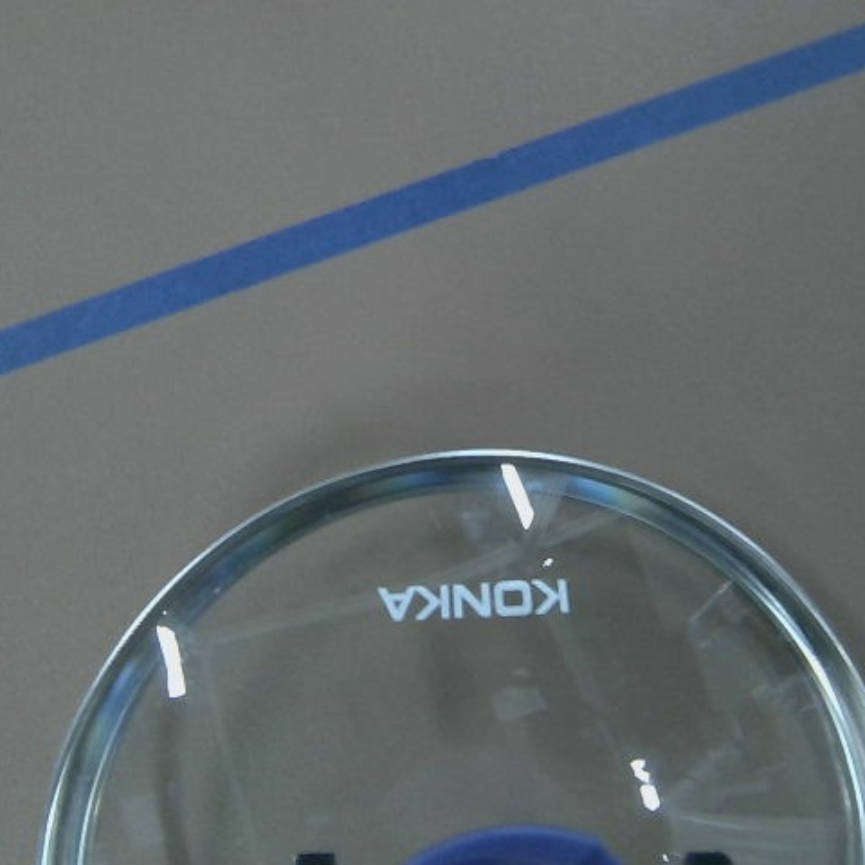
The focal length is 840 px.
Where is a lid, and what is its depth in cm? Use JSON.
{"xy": [474, 656], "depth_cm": 18.6}
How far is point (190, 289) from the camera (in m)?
0.196
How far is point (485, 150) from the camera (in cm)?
19.4
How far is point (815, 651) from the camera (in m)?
0.181
